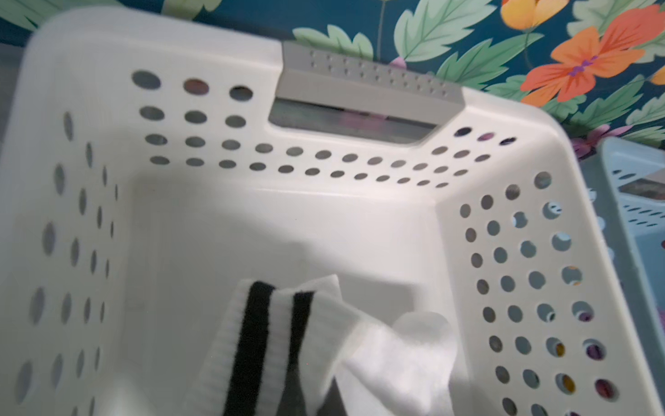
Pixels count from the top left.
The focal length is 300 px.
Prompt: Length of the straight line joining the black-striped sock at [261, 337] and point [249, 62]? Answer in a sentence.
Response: That's roughly 8.3 cm.

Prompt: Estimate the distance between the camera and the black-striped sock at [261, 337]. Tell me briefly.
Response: Somewhere near 9.9 cm.

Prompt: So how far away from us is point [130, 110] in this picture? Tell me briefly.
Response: Approximately 10.3 cm.

